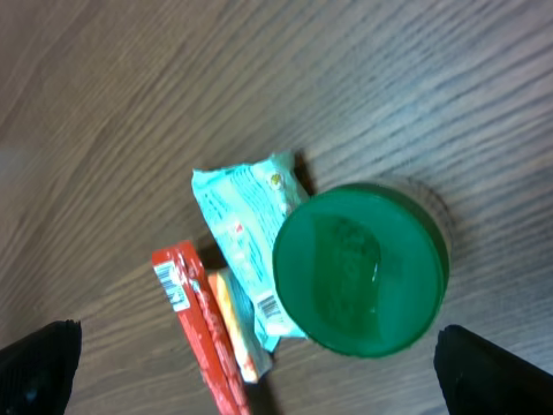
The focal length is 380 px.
How far the fingers are from the white barcode label near (166, 271)?
[A] 30.7 centimetres
[B] 16.5 centimetres
[C] 57.1 centimetres
[D] 8.9 centimetres
B
